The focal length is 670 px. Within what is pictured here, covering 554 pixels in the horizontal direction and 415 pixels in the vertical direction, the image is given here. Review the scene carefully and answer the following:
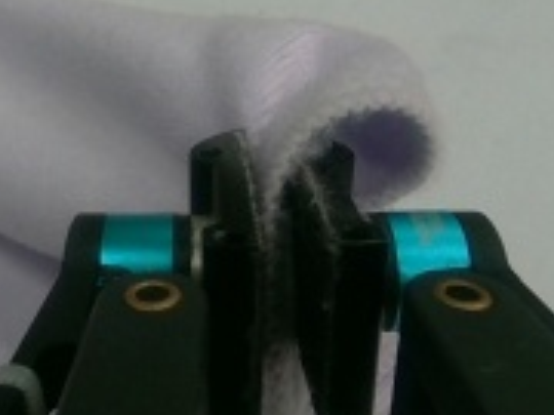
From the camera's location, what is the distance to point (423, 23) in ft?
0.902

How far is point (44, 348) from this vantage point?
0.068 metres

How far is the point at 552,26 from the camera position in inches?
10.89

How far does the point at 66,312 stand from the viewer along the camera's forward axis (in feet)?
0.240

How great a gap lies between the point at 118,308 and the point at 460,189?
0.551 ft

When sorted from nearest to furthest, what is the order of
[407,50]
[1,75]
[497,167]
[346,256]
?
[346,256] < [1,75] < [497,167] < [407,50]

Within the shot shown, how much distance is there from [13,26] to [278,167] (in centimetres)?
11.0

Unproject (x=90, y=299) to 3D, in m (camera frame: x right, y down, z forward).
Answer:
(-0.021, 0.011, 0.076)

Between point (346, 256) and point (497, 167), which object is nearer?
point (346, 256)

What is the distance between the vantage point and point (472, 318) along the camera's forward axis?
69mm

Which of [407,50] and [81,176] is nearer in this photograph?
[81,176]

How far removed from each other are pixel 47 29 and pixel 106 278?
10.9cm

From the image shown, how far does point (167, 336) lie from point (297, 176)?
0.040m

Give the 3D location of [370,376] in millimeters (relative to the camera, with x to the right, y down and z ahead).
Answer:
(11, 20, 84)

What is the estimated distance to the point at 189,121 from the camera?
13.2 centimetres

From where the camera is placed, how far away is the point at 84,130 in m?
0.159

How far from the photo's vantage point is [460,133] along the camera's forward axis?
0.768 ft
